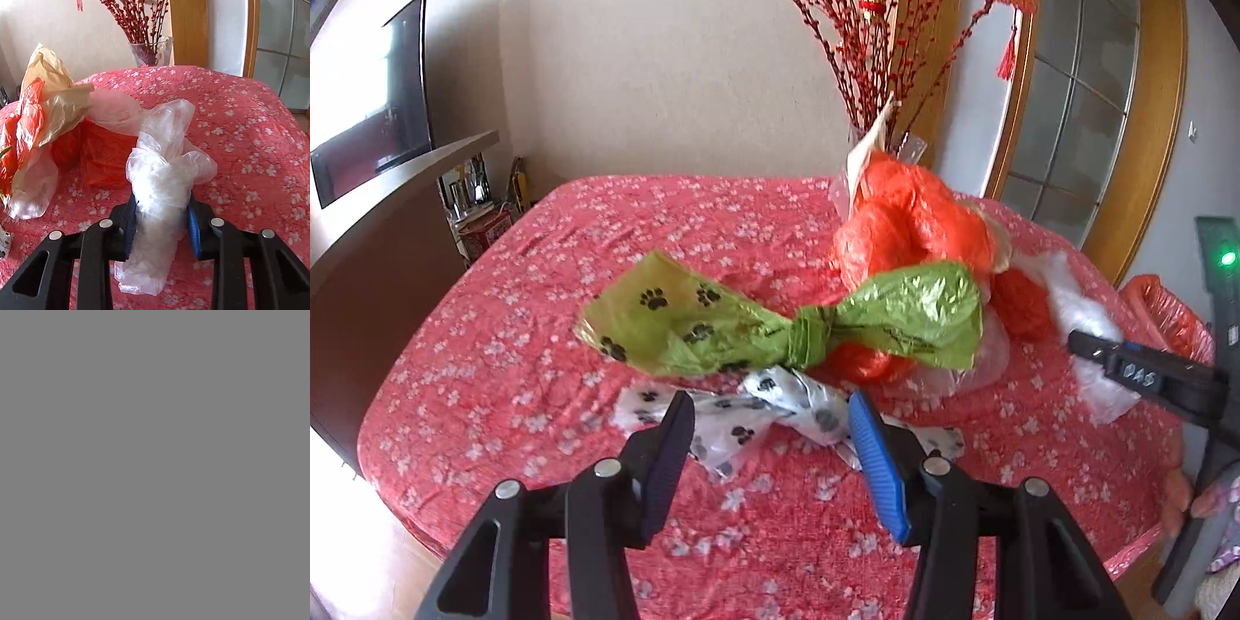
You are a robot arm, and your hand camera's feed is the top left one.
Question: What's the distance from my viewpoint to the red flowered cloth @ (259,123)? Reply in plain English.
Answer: The depth is 177 mm.

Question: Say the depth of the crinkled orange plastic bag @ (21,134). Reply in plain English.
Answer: About 129 mm from the camera.

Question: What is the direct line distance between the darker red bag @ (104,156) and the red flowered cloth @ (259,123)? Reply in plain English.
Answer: I'd say 178 mm.

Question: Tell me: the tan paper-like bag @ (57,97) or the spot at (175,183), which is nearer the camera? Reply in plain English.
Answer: The spot at (175,183) is nearer.

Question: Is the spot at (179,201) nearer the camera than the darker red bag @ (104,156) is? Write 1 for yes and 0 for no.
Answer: 1

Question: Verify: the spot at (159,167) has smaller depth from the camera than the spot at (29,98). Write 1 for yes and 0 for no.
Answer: 1

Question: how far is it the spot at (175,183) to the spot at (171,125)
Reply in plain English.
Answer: My estimate is 58 mm.

